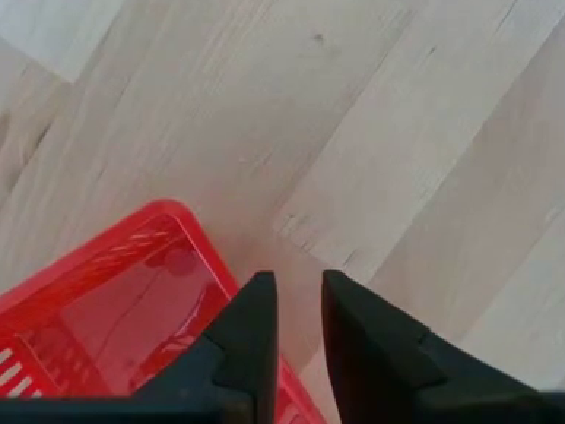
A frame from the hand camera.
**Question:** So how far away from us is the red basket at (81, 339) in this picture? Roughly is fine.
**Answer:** 7 in

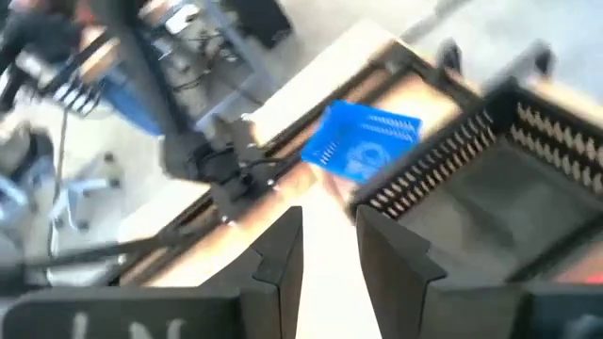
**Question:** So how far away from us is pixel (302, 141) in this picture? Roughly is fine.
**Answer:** 22 in

